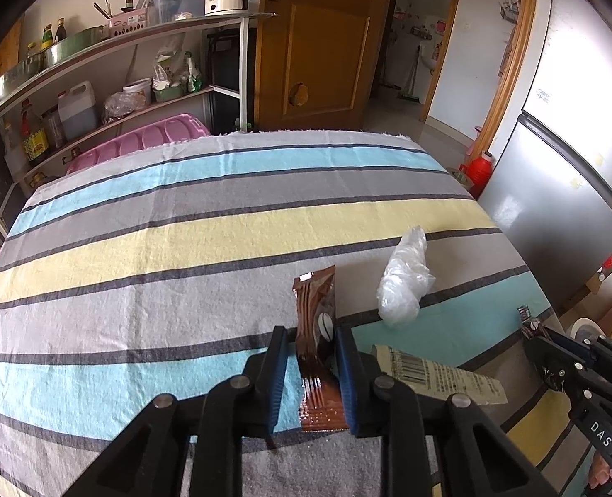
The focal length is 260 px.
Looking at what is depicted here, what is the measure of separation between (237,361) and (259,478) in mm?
60

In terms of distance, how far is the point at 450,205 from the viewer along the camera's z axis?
0.227m

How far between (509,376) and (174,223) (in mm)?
263

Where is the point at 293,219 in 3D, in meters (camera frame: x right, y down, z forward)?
(-0.009, -0.022, 0.187)

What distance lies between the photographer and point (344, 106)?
1302 millimetres

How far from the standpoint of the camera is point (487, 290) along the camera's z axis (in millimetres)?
158

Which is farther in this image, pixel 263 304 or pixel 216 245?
pixel 216 245

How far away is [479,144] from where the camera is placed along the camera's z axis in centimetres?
98.3

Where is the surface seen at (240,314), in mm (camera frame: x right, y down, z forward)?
(-36, 36, 133)

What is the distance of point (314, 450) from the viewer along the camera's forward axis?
8.8 cm

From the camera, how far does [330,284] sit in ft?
0.433

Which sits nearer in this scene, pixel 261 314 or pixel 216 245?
pixel 261 314

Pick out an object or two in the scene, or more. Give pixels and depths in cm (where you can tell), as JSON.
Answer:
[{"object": "pale green wrapper", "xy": [438, 374], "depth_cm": 10.3}, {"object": "crumpled clear bag", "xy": [403, 284]}, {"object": "coffee sachet", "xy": [315, 314], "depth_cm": 11.7}, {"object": "striped cloth", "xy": [189, 240], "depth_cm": 16.4}]

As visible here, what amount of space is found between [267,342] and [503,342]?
159mm

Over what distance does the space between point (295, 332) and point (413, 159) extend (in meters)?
0.262

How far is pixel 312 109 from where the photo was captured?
1174 millimetres

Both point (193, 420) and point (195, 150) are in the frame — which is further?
point (195, 150)

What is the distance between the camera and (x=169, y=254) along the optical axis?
0.507 ft
